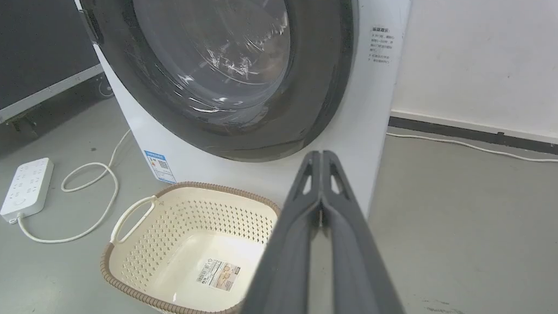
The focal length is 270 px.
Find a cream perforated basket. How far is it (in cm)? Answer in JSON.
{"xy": [181, 262], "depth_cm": 59.4}
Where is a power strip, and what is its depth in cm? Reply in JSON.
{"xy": [24, 202], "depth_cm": 69.6}
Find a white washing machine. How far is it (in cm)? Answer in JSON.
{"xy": [246, 37], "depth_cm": 45.9}
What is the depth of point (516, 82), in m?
0.795
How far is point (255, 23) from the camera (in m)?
0.436
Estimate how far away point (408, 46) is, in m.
0.838
